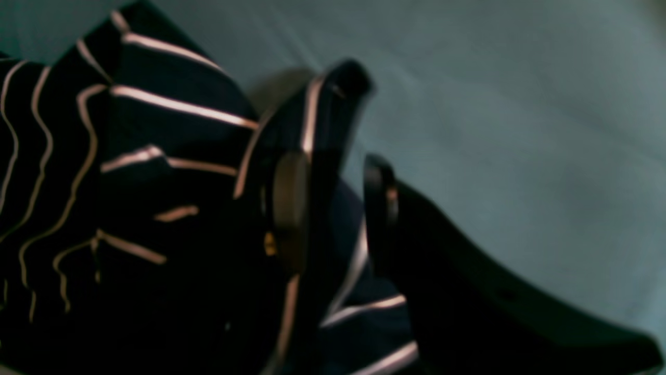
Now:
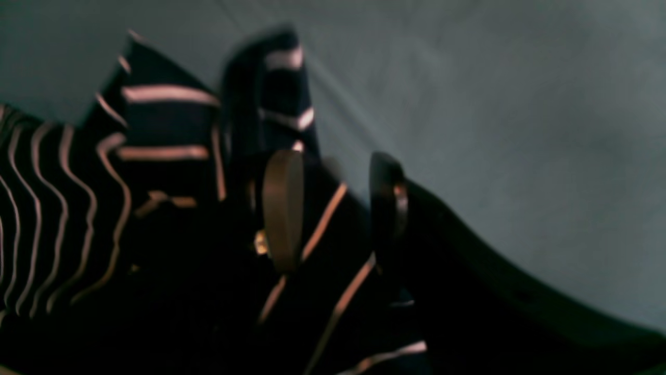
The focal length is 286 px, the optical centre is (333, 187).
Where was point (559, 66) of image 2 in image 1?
[508, 101]
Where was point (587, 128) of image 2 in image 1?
[518, 151]
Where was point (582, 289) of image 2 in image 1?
hidden
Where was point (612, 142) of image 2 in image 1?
[531, 164]
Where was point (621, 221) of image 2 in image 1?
[526, 222]
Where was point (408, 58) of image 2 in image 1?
[399, 67]
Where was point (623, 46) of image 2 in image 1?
[553, 95]
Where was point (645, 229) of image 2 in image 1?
[539, 229]
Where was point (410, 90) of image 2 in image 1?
[397, 95]
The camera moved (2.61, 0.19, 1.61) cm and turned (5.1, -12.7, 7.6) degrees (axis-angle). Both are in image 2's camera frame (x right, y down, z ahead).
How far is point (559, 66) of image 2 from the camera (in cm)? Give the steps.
Same point in image 1: (508, 101)
Lens distortion: small
Corrected for the turn = (508, 101) rotated by (-5.1, 12.7, -7.6) degrees = (589, 85)
Shift in x = 589 - 559 = 30 px
Pixels from centre = 589 - 333 = 256 px
Depth = (focal length · move right - pixels from centre · move ahead) / shift = (286 · 2.61 - 256 · 1.61) / 30 = (746.46 - 412.16) / 30 = 334.3 / 30 = 11.1 cm
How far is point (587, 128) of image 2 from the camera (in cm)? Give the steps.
Same point in image 1: (518, 151)
Lens distortion: small
Corrected for the turn = (518, 151) rotated by (-5.1, 12.7, -7.6) degrees = (615, 139)
Shift in x = 615 - 587 = 28 px
Pixels from centre = 615 - 333 = 282 px
Depth = (focal length · move right - pixels from centre · move ahead) / shift = (286 · 2.61 - 282 · 1.61) / 28 = (746.46 - 454.02) / 28 = 292.44 / 28 = 10.4 cm
